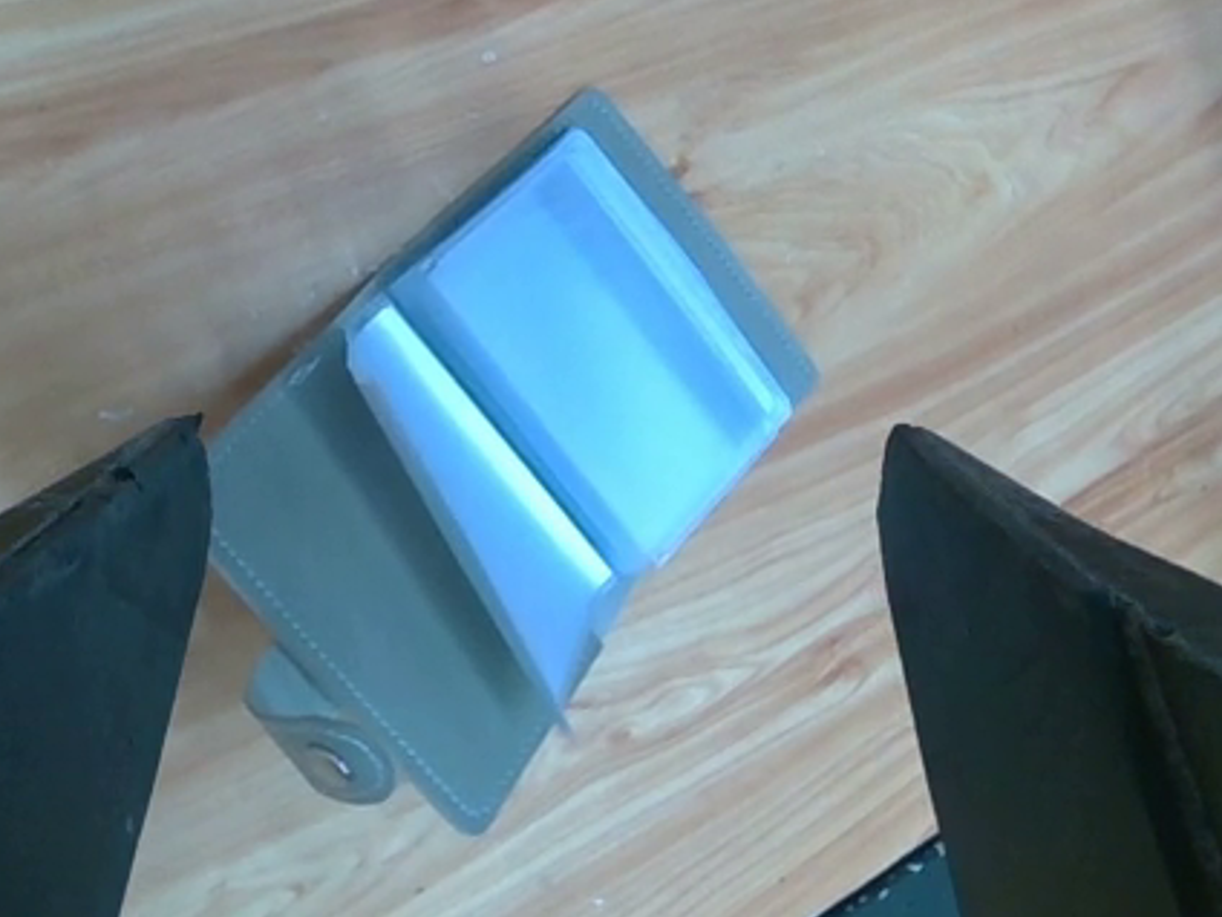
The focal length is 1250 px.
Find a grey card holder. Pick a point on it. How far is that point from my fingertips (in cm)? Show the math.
Where the fingertips would meet: at (541, 448), depth ≈ 14.9 cm
Grey card holder: at (491, 445), depth ≈ 29.5 cm
Ahead = object depth − fingertip depth = 29.5 − 14.9 = 14.6 cm
Right of the fingertips ≈ -1.3 cm
Down from the fingertips ≈ 1.7 cm
Distance = √(ahead² + right² + down²) = √(14.6² + (-1.3)² + 1.7²) = 14.8 cm
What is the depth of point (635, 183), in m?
0.325
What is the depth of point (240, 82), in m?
0.293
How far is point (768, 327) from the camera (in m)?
0.338
